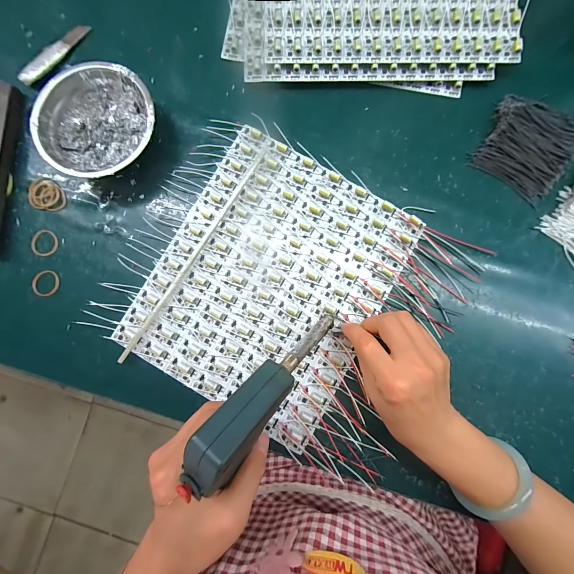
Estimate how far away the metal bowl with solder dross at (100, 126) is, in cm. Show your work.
Edge pixels: (29, 120), (155, 120)
Actual size across the view ≈ 14.1 cm
Apparent size = 155 - 29 = 126 px
Focal length ≈ 270 px
Depth = focal length · actual size / apparent size = 270 · 14.1 / 126 = 30.2 cm
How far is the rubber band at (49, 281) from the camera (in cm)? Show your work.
Edge pixels: (31, 283), (60, 283)
Actual size across the view ≈ 3.3 cm
Apparent size = 60 - 31 = 29 px
Depth = focal length · actual size / apparent size = 270 · 3.3 / 29 = 30.7 cm
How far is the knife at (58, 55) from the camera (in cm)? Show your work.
Edge pixels: (22, 82), (86, 25)
Actual size across the view ≈ 10.2 cm
Apparent size = √((86 - 22)² + (82 - 25)²) = 86 px
Depth = focal length · actual size / apparent size = 270 · 10.2 / 86 = 32.0 cm
